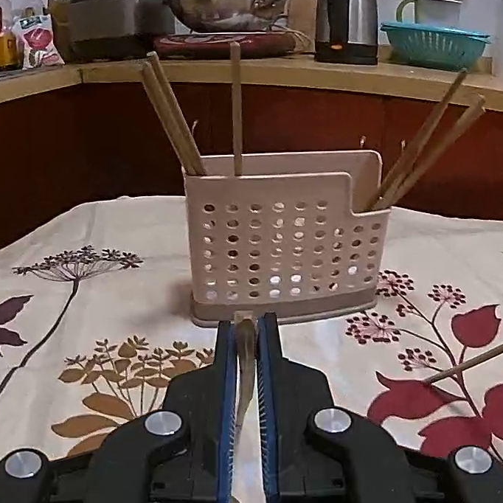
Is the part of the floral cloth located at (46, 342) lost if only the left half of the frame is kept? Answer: no
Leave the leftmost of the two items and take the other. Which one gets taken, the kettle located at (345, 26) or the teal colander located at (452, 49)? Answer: the teal colander
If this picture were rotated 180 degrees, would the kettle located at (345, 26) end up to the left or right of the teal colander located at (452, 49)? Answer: right
